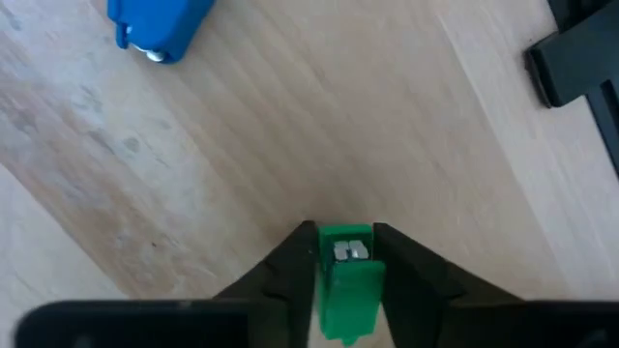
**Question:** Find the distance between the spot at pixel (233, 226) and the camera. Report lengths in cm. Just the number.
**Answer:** 9.6

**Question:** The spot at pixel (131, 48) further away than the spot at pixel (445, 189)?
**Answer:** No.

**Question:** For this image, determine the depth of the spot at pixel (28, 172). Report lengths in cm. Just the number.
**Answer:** 8.2

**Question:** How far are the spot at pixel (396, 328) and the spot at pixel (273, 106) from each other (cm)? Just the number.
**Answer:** 7.1

